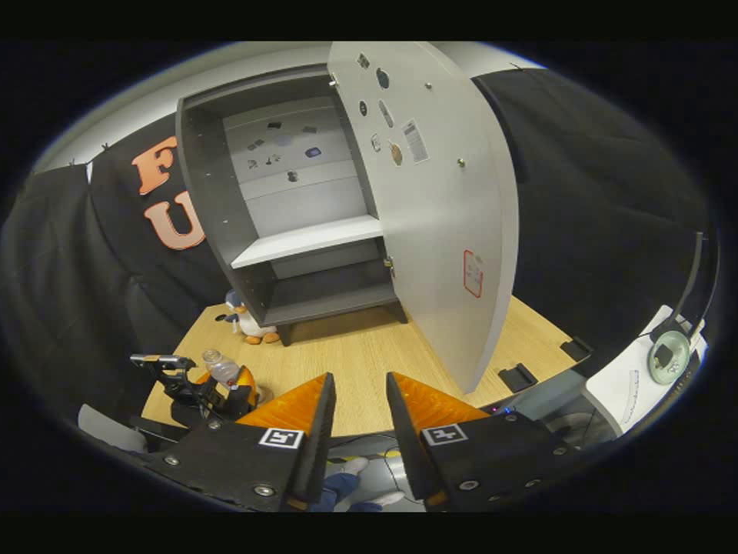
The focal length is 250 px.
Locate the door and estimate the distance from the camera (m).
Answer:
(444,215), 0.252 m

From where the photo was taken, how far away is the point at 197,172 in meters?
0.45

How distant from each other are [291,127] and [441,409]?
99.5 centimetres

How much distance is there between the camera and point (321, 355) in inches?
26.20

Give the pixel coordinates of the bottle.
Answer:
(221, 368)

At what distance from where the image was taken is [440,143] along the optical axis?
0.19 metres

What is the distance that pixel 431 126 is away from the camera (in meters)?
0.19

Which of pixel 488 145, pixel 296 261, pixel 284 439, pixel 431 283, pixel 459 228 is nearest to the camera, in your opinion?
pixel 284 439

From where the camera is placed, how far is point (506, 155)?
130 millimetres

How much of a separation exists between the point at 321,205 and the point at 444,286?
28.07 inches

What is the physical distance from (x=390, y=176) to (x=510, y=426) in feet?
1.33

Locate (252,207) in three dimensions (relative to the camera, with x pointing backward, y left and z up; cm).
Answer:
(-81.2, 43.2, 30.0)

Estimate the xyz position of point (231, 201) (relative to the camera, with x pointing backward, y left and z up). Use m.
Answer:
(-0.654, 0.431, 0.274)

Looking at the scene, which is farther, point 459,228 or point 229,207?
point 229,207

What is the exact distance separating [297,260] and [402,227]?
669mm

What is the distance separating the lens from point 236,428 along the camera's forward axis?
0.07 metres

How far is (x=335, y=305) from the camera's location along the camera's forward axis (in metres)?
0.74

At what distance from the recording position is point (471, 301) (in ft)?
0.84

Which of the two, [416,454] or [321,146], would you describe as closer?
[416,454]
